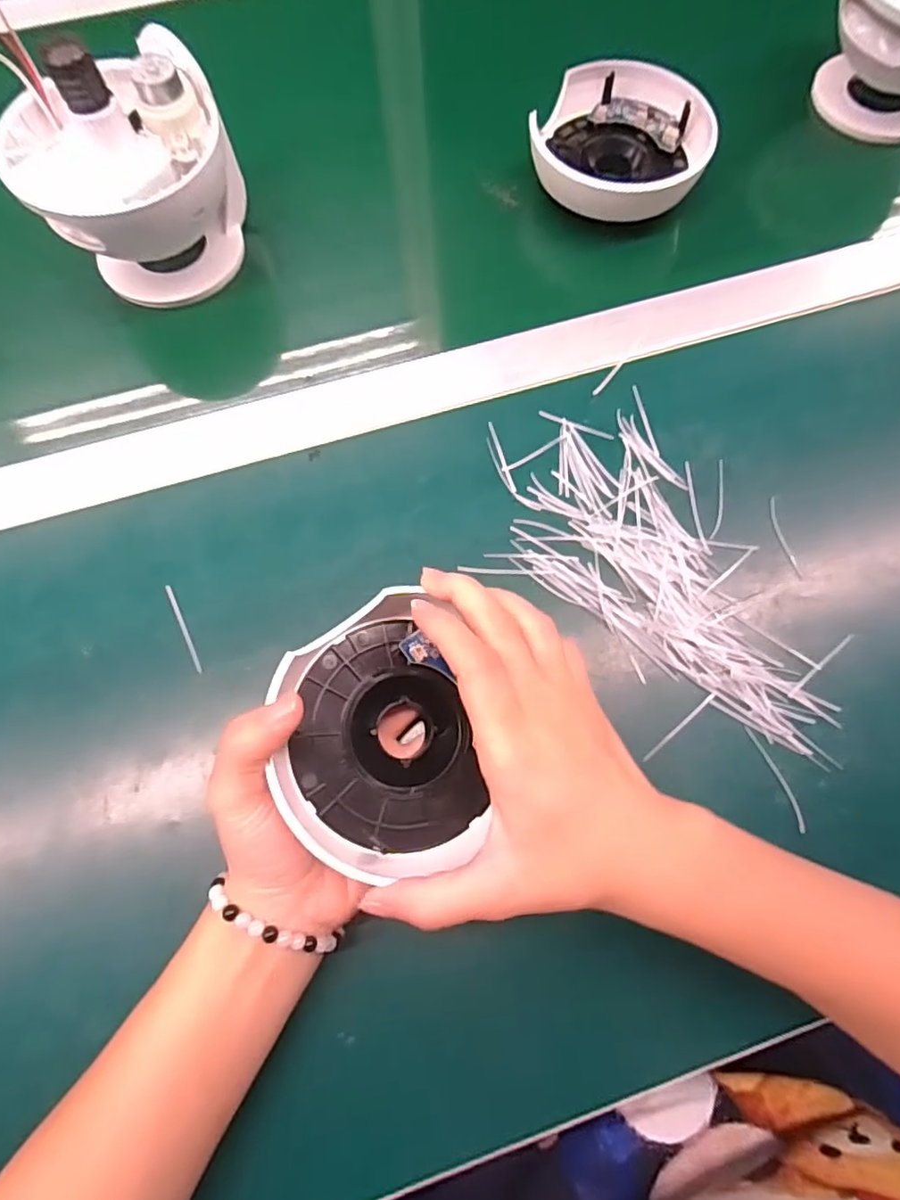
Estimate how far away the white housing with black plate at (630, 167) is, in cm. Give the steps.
Endpoints: (528, 134), (719, 134)
Physical size: about 12.9 cm
Size in pixels = 719 - 528 = 191 px
Focal length: about 580 px
Distance from the camera = focal length * physical size / size in pixels = 580 * 12.9 / 191 = 39.2 cm
